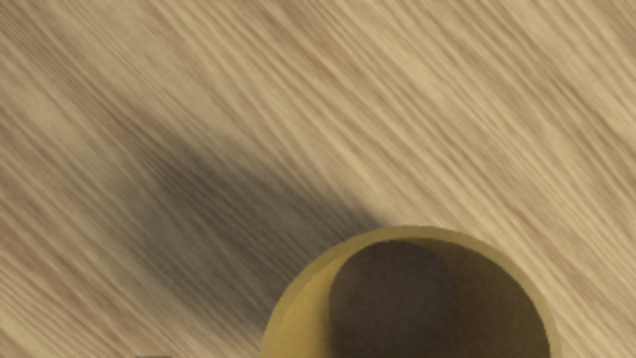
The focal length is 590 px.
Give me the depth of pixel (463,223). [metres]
0.217
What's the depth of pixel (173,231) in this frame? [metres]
0.224
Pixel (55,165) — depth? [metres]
0.225
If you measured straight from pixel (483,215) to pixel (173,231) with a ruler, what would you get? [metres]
0.116
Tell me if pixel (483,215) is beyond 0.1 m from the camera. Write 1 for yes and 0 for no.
1
